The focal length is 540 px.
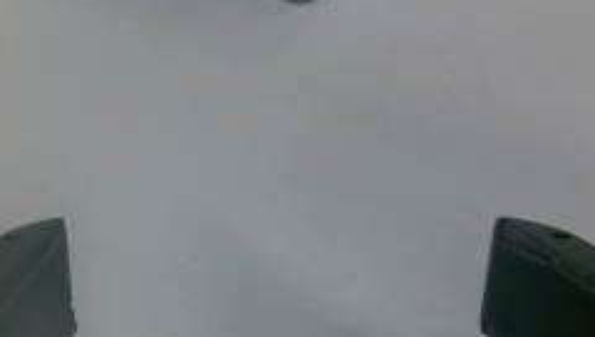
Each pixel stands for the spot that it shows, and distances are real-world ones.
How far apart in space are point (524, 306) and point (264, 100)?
127 millimetres

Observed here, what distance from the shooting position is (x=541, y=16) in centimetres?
21.6

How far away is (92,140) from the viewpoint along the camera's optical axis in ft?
0.619

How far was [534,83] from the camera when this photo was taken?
7.70 inches

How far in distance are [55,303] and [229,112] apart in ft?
0.394

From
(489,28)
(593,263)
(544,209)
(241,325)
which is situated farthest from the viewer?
(489,28)

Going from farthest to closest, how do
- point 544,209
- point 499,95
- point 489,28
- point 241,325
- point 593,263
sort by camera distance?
point 489,28
point 499,95
point 544,209
point 241,325
point 593,263

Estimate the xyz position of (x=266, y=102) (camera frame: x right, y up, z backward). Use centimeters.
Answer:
(-1.2, 2.3, -19.6)

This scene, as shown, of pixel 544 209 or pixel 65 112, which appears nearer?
pixel 544 209

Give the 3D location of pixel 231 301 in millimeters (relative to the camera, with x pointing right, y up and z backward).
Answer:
(-19, -38, -149)

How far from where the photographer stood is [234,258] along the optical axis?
0.158 metres

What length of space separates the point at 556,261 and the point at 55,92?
7.30 inches

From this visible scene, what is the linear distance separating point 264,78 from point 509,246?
0.131 metres

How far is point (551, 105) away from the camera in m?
0.189

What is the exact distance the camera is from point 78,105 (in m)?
0.200

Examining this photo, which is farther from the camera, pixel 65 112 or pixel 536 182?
pixel 65 112

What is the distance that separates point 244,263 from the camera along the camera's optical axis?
0.156 meters

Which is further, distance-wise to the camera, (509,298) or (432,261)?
(432,261)

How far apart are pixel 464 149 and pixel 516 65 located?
4.3cm

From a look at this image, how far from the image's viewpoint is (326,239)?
0.161m

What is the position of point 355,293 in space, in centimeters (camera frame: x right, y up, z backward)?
(1.6, -3.5, -15.0)

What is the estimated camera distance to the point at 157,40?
8.66 inches
